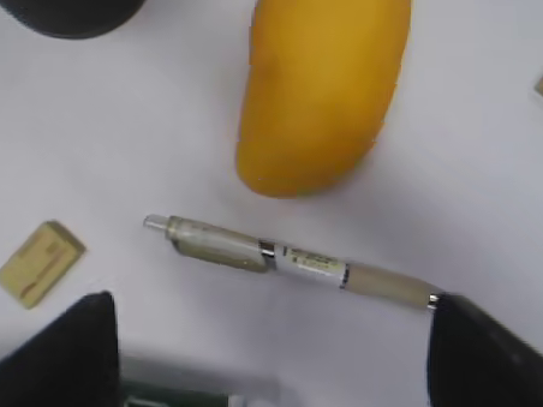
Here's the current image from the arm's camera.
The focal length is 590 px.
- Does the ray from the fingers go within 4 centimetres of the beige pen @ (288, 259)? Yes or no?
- No
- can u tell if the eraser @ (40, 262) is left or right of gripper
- Left
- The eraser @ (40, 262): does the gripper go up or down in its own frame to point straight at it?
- Down
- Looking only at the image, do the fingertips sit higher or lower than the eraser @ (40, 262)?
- Lower
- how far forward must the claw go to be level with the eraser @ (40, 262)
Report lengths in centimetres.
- Around 12.1 centimetres
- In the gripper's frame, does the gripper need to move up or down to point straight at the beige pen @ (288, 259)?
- Down
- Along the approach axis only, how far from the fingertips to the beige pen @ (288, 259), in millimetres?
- Around 128 millimetres
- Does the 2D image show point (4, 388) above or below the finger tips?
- Below
